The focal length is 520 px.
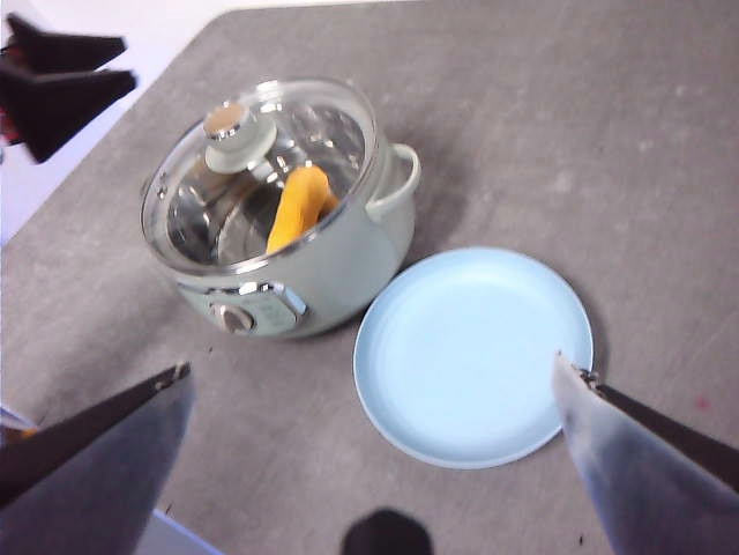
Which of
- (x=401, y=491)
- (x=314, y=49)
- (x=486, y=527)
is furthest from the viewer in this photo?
(x=314, y=49)

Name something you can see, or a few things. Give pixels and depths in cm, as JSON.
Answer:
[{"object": "lid", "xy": [325, 128], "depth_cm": 53.5}, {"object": "yellow-orange corn", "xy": [298, 207], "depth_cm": 50.9}, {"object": "steamer", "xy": [336, 266], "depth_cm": 43.8}]

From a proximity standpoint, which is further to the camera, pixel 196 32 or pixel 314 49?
pixel 196 32

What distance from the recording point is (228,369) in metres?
0.534

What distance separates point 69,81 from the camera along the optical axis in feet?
1.114

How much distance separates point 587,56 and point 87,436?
0.661m

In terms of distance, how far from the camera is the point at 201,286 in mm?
440

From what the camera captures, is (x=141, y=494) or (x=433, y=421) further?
(x=433, y=421)

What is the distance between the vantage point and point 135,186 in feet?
2.525

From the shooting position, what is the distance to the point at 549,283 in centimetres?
44.8

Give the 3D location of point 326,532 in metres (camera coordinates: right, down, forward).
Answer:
(-0.042, 0.203, 0.415)

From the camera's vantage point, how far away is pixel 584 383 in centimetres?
11.8

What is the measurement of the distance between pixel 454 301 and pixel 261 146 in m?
0.221

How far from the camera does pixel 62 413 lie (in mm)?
574

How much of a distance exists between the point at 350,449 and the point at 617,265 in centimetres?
28.1

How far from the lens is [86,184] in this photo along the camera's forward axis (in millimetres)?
819

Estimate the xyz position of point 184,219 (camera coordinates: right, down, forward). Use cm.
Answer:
(-19.3, -5.6, 51.7)

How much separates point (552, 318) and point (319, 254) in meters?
0.203
